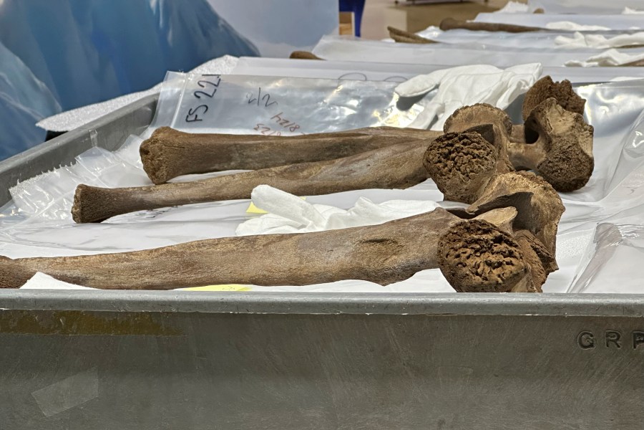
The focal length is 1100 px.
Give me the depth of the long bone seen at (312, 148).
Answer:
132.1 centimetres.
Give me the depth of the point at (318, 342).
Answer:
82.9 centimetres.
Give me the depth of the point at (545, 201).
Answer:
100.3 centimetres.
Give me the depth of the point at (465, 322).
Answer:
80.7 centimetres.
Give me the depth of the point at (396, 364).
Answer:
82.8 centimetres.
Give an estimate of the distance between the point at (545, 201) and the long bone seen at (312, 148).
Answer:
39.0 centimetres.
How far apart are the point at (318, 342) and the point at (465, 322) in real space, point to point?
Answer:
11.1 centimetres.
